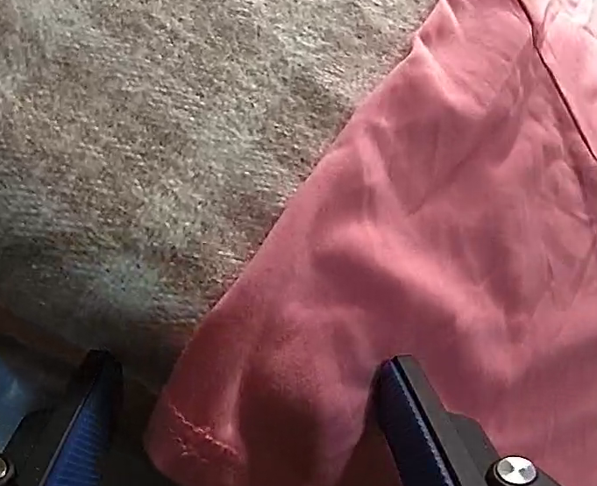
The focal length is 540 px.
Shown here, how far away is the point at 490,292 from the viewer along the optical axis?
143mm

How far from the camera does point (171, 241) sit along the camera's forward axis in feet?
0.323

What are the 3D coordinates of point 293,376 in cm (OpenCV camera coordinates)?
(-0.1, 2.6, 10.3)

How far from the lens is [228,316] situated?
0.099 m

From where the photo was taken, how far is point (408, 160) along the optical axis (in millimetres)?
138

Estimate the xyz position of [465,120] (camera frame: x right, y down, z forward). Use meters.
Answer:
(0.052, -0.037, 0.156)

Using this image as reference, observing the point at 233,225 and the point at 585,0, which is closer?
the point at 233,225

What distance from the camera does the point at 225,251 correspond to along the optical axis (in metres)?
0.104

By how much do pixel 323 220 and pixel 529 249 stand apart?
0.266 ft

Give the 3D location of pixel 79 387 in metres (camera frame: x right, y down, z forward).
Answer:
(-0.039, 0.026, 0.088)

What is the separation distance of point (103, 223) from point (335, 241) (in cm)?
4.9

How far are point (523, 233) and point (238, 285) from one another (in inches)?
4.01

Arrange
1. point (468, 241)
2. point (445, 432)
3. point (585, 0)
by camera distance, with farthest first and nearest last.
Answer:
point (585, 0), point (468, 241), point (445, 432)

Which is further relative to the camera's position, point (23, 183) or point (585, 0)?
point (585, 0)

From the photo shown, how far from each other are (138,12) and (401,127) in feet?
0.238

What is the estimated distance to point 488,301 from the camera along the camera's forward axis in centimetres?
14.2

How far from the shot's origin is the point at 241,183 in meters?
0.110

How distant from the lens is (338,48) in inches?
5.44

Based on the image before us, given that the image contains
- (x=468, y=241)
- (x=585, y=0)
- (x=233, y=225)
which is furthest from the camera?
(x=585, y=0)

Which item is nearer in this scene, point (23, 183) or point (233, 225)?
point (23, 183)

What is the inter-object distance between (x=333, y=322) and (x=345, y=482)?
0.035 metres

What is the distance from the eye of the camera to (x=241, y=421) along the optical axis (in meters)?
0.098

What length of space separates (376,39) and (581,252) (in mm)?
107
